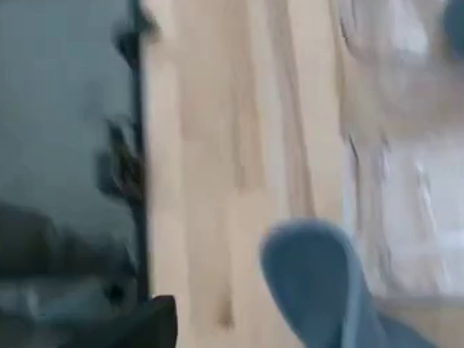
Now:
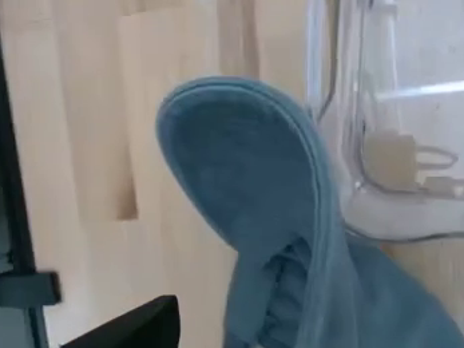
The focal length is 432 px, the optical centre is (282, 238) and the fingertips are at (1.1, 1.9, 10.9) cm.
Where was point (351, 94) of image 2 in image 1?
[373, 228]
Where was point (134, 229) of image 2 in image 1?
[230, 334]
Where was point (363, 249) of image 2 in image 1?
[392, 322]
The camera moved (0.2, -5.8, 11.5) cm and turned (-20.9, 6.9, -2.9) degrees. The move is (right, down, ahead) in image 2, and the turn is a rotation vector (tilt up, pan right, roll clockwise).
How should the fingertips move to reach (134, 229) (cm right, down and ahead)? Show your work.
In image 1: (230, 334)
Lens distortion: small
With the camera's turn undone = (230, 334) rotated by (20.9, -6.9, 2.9) degrees = (176, 171)
Disparity in y = 171 − 229 = -58 px
Pixels from centre = 171 − 238 = -67 px
Depth = (focal length × move down − pixels from centre × move ahead) ÷ disparity = (432 × (-5.8) − (-67) × 11.5) ÷ (-58) = (-2505.6 − (-770.5)) ÷ (-58) = -1735.1 ÷ (-58) = 29.9 cm
Right of the camera = (x − centre x) × depth ÷ focal length = (134 − 282) × 29.9 ÷ 432 = -10.2 cm
Down from the camera = (y − centre y) × depth ÷ focal length = (229 − 238) × 29.9 ÷ 432 = -0.6 cm
From the fingertips = (right, down, depth) − fingertips = (-10.2, -0.6, 29.9) − (1.1, 1.9, 10.9) = (-11.3, -2.5, 19.0) cm
Between the fingers? no
